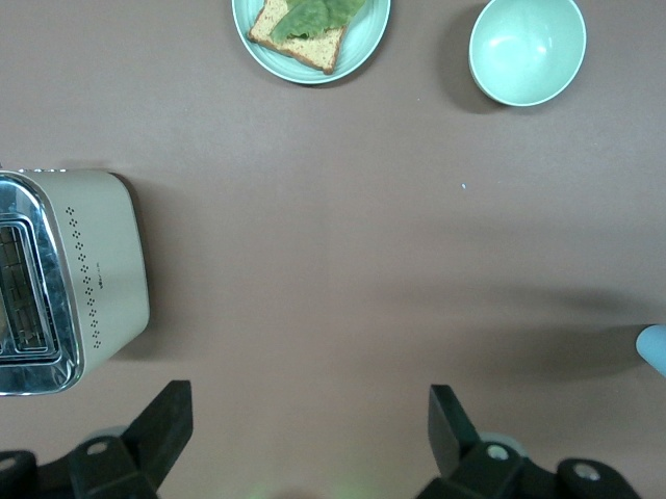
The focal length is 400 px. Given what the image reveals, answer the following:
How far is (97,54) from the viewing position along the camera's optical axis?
54.4 cm

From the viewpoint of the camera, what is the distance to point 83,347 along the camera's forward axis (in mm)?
456

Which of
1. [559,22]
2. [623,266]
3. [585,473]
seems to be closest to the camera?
[585,473]

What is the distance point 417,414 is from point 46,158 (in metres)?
0.673

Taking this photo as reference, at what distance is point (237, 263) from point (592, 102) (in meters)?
0.537

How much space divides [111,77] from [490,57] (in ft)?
1.665

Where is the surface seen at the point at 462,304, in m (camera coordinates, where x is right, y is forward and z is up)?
(0.187, 0.595, -0.074)

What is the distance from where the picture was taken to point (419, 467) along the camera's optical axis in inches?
25.69

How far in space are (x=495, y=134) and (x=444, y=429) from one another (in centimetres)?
50.7

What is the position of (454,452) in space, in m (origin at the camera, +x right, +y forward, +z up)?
(0.034, 0.117, -0.058)

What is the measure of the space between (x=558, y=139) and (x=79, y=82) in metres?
0.661

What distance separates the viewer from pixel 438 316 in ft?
1.970

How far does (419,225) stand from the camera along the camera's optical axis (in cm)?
57.5

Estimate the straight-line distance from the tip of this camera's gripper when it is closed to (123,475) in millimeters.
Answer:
85

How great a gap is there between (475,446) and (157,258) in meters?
0.576

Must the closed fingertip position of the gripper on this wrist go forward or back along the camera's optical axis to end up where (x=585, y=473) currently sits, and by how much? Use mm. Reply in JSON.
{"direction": "back", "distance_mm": 70}

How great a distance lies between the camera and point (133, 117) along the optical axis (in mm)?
558

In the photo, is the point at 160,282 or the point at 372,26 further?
the point at 160,282

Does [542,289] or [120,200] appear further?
[542,289]

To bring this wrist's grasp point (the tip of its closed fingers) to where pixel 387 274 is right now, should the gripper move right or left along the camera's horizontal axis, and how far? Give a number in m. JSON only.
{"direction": "right", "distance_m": 0.085}

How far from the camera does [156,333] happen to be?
2.042 feet

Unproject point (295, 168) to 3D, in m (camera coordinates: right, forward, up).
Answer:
(-0.058, 0.565, 0.119)

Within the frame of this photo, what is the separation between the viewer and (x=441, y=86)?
53.6cm

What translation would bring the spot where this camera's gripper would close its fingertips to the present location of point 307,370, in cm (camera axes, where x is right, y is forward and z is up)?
(-3.4, 46.1, -11.9)

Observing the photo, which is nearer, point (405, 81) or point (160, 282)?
point (405, 81)

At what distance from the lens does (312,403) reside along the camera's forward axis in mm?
637

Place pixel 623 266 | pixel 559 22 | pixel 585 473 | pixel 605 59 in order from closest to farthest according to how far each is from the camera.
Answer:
pixel 585 473 → pixel 559 22 → pixel 605 59 → pixel 623 266
